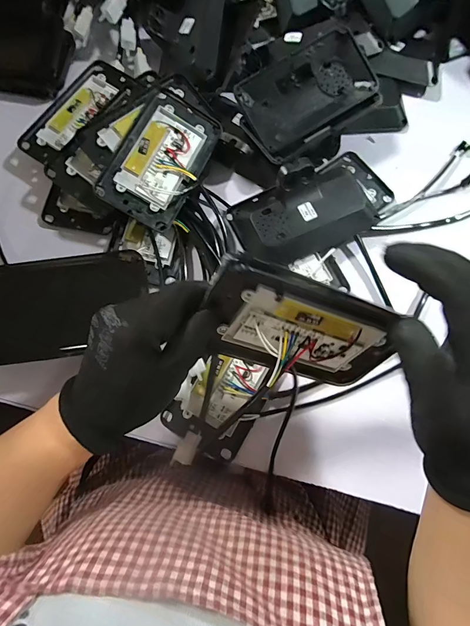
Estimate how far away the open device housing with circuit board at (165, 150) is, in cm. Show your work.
Edges: (194, 107), (126, 214)
True size: about 14.6 cm
Size in pixels = sqrt((194 - 126)^2 + (214 - 107)^2) = 127 px
Focal length: about 340 px
Distance = focal length * true size / size in pixels = 340 * 14.6 / 127 = 39.1 cm
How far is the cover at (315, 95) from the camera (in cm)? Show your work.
Edges: (247, 130), (367, 61)
True size: about 16.4 cm
Size in pixels = sqrt((367 - 247)^2 + (130 - 61)^2) = 138 px
Distance = focal length * true size / size in pixels = 340 * 16.4 / 138 = 40.4 cm
